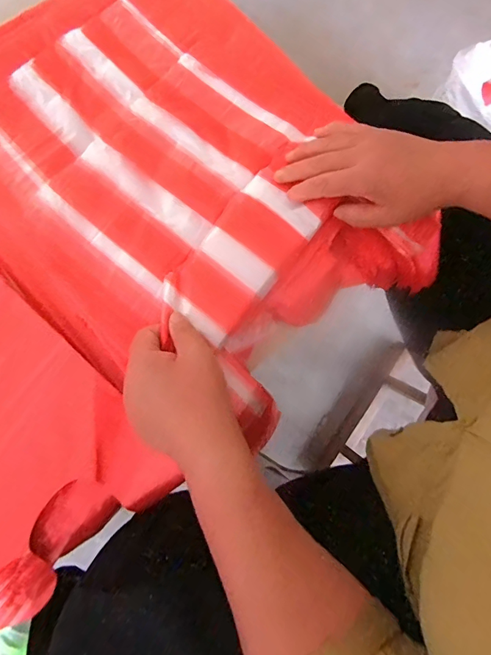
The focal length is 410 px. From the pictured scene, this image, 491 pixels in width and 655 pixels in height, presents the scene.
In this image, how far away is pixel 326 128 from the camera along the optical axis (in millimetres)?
387

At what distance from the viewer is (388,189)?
14.00 inches

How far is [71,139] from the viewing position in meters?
0.42

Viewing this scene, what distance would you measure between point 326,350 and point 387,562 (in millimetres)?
508

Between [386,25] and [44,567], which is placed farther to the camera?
[386,25]

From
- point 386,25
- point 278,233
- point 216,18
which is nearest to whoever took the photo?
point 278,233

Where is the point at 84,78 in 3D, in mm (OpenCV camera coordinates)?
(-181, -282, 418)

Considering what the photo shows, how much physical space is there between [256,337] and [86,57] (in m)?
0.37

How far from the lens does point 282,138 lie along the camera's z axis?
1.357 ft

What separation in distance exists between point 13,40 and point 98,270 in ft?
0.97

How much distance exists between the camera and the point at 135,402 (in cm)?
33.6

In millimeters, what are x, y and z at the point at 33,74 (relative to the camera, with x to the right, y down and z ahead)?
(-239, -287, 419)

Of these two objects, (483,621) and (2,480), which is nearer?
(483,621)

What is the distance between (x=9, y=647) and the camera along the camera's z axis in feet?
1.39

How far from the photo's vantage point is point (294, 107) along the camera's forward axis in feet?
1.41

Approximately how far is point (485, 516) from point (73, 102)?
1.725 feet

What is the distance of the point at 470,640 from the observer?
260mm

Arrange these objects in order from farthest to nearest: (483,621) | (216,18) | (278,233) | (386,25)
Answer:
(386,25) → (216,18) → (278,233) → (483,621)

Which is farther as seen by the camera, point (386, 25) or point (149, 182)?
point (386, 25)

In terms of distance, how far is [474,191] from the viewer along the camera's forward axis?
34.0 cm

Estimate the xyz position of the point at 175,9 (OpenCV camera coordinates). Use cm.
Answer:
(-8.5, -38.6, 43.2)

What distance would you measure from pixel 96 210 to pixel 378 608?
1.341 ft

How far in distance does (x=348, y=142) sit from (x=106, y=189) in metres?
0.25
